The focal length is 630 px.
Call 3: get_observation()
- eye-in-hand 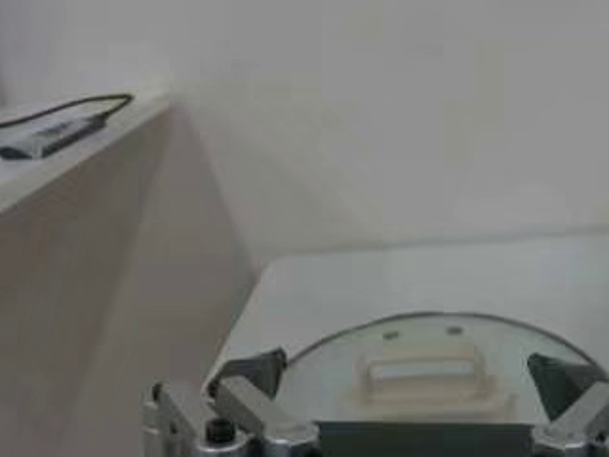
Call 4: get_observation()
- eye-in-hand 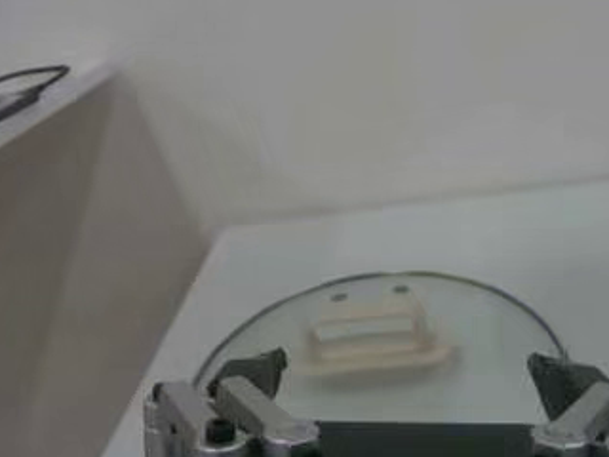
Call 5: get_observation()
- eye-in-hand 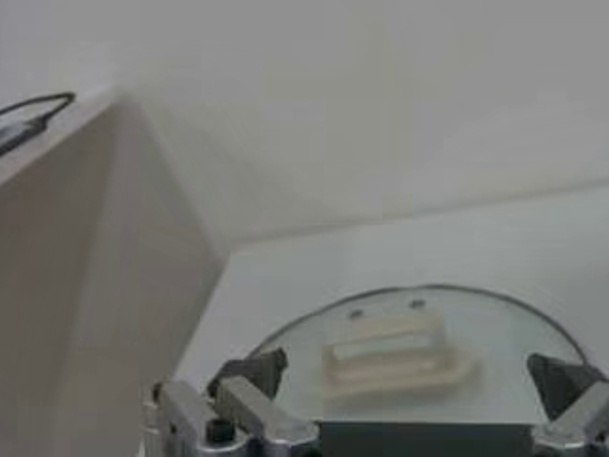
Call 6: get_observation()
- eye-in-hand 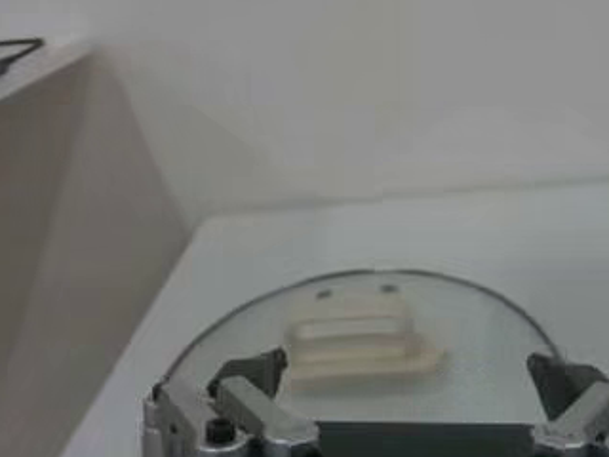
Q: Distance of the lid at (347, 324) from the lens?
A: 40 centimetres
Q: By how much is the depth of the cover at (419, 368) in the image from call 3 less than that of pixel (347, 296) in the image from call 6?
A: 10 centimetres
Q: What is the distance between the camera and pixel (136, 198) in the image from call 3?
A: 75 centimetres
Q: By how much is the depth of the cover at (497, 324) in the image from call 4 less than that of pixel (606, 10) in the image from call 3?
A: 7 centimetres
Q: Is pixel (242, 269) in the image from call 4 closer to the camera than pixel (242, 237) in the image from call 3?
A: Yes
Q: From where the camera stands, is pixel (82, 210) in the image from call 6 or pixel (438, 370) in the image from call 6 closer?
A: Pixel (438, 370) in the image from call 6
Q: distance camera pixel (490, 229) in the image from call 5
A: 62 centimetres
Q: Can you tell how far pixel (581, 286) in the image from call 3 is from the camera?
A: 55 centimetres
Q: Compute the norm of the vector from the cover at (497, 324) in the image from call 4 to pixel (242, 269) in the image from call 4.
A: 27 centimetres
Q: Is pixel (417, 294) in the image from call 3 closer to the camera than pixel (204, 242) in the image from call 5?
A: Yes
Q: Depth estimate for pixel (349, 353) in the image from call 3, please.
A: 53 centimetres
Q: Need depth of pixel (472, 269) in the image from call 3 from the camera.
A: 62 centimetres
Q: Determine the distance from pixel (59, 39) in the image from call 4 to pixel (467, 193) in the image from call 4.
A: 46 centimetres
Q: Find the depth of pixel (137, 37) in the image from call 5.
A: 66 centimetres
